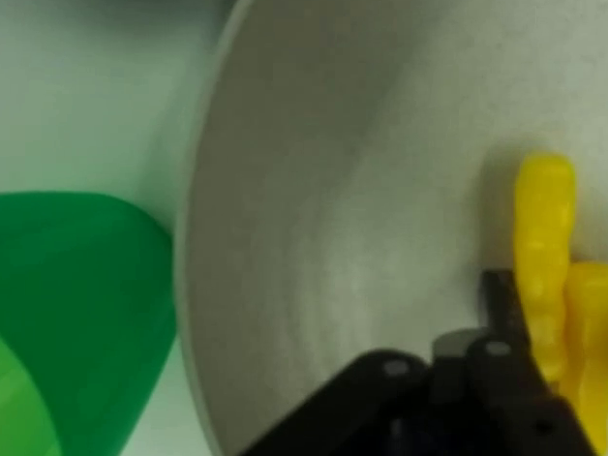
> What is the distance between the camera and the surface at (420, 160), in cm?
16.6 centimetres
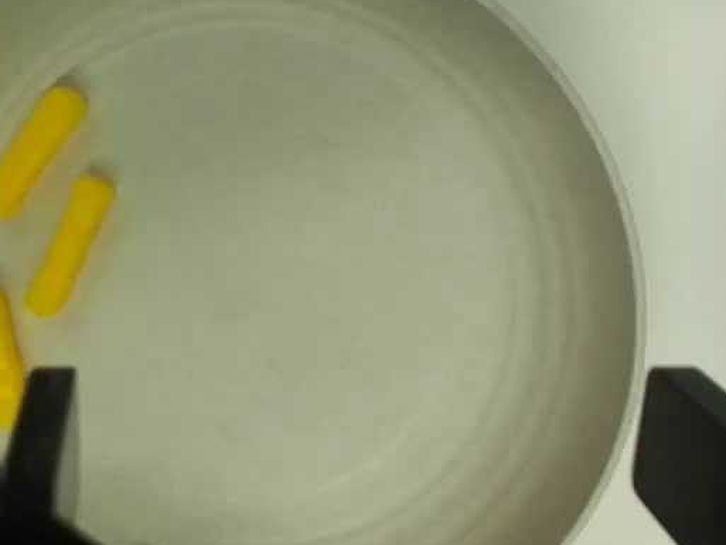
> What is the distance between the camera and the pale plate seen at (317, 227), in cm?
34.3 centimetres
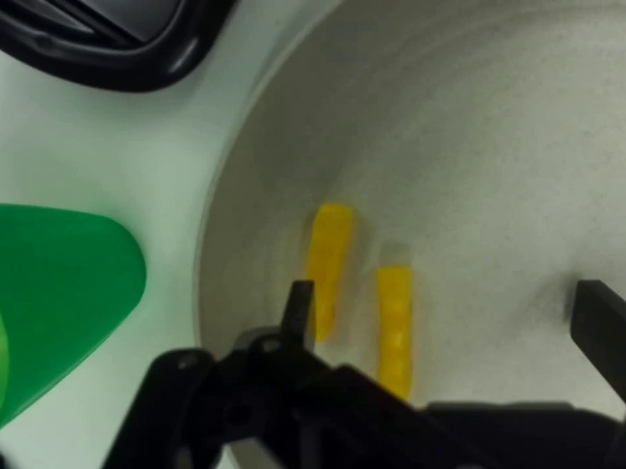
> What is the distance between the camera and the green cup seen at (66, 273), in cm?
16.4 centimetres
